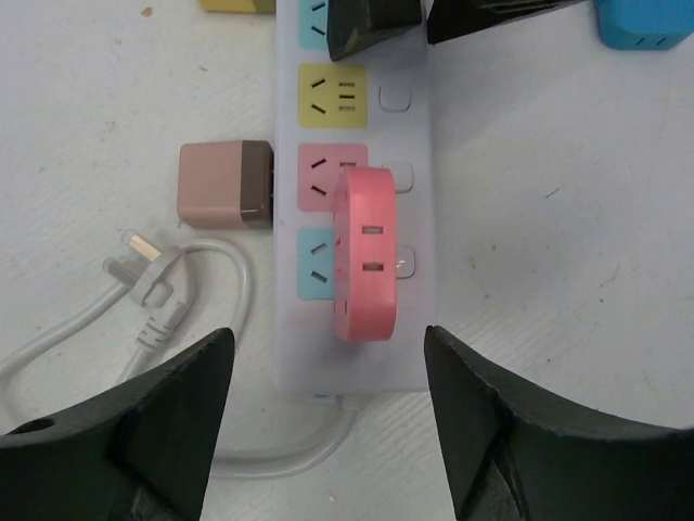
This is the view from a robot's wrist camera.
Tell me how far the end effector's fingertips are from the blue plug near <632, 24>. Measure in inches. Reply in plain English. My estimate: 10.0 inches.
Lateral offset direction of the pink plug near <364, 308> relative to the TCP: left or right? Reply in plain English. Right, as far as I can tell.
depth of the pink plug near <364, 308>
Measure in inches. Reply in plain English. About 5.7 inches.
